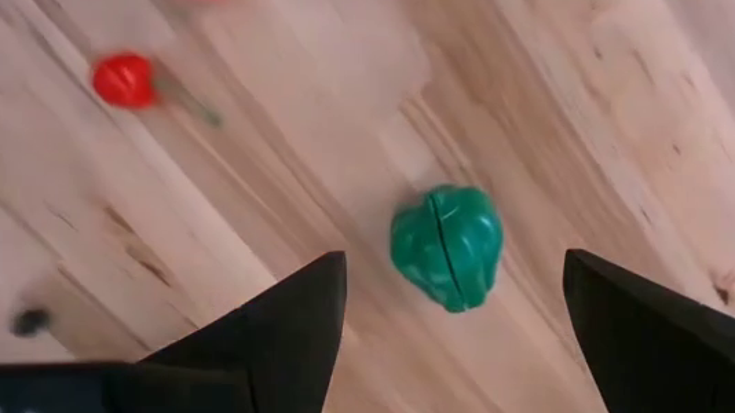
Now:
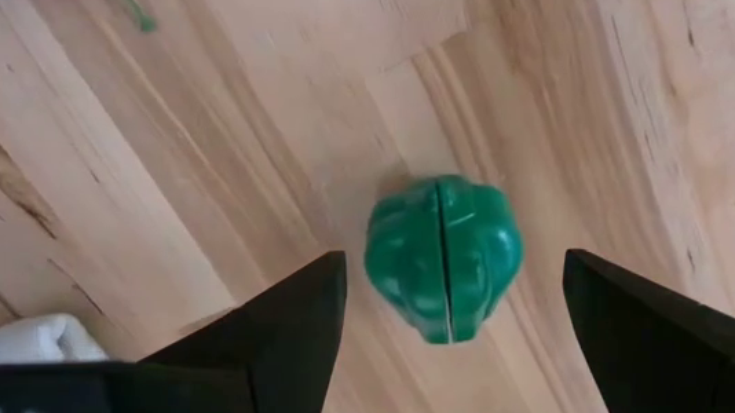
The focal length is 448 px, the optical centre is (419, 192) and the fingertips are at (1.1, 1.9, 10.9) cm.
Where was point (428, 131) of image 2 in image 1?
[422, 155]
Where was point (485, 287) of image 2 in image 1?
[476, 258]
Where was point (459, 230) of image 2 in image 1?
[450, 220]
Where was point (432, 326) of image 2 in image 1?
[448, 297]
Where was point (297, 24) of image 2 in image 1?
[315, 97]
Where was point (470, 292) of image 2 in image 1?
[466, 264]
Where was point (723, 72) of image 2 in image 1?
[628, 72]
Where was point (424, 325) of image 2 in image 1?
[442, 297]
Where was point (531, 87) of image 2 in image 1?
[490, 111]
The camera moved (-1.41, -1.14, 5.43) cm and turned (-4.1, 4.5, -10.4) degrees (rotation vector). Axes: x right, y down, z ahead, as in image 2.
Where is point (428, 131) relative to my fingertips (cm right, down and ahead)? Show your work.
In image 1: (422, 155)
Lens distortion: small
Without the rotation = (422, 155) rotated by (4.1, -4.5, 10.4) degrees = (396, 120)
Parallax in x = 396 − 428 = -32 px
Pixels from centre = 396 − 419 = -23 px
Depth = (focal length × move right − pixels from centre × move ahead) ÷ parallax = (448 × (-1.41) − (-23) × 5.43) ÷ (-32) = (-631.68 − (-124.89)) ÷ (-32) = -506.79 ÷ (-32) = 15.8 cm
Right of the camera = (x − centre x) × depth ÷ focal length = (428 − 419) × 15.8 ÷ 448 = 0.3 cm
Down from the camera = (y − centre y) × depth ÷ focal length = (131 − 192) × 15.8 ÷ 448 = -2.2 cm
Offset = (right, down, depth) − fingertips = (0.3, -2.2, 15.8) − (1.1, 1.9, 10.9) = (-0.8, -4.1, 4.9) cm
If I closed now, would that point be between the fingertips? no
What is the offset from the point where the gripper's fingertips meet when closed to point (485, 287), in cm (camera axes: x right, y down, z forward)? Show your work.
In image 1: (476, 258)
Lens distortion: small
Without the rotation = (476, 258) rotated by (4.1, -4.5, 10.4) degrees = (431, 231)
Parallax in y = 231 − 287 = -56 px
Pixels from centre = 231 − 192 = 39 px
Depth = (focal length × move down − pixels from centre × move ahead) ÷ parallax = (448 × (-1.14) − 39 × 5.43) ÷ (-56) = (-510.72 − 211.77) ÷ (-56) = -722.49 ÷ (-56) = 12.9 cm
Right of the camera = (x − centre x) × depth ÷ focal length = (485 − 419) × 12.9 ÷ 448 = 1.9 cm
Down from the camera = (y − centre y) × depth ÷ focal length = (287 − 192) × 12.9 ÷ 448 = 2.7 cm
Offset = (right, down, depth) − fingertips = (1.9, 2.7, 12.9) − (1.1, 1.9, 10.9) = (0.8, 0.8, 2.0) cm
If I closed now, would that point be between the fingertips? no
